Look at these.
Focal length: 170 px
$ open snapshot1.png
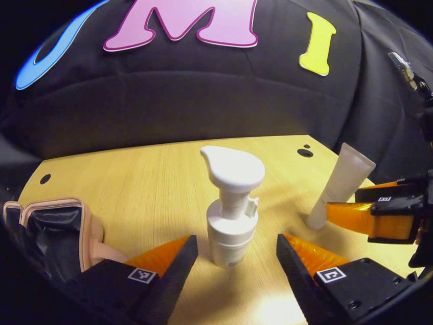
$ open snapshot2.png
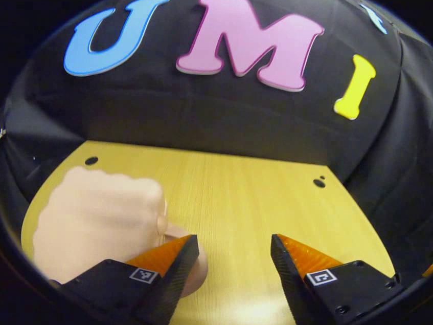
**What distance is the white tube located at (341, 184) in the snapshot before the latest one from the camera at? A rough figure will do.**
7 inches.

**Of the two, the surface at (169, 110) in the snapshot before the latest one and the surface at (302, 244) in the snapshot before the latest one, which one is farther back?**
The surface at (169, 110) in the snapshot before the latest one.

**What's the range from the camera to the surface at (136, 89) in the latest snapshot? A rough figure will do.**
16 inches.

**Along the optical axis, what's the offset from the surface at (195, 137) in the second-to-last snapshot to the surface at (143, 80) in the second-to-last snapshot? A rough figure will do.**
-7 inches.

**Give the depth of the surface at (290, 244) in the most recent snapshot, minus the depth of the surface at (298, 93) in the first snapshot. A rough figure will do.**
-13 inches.

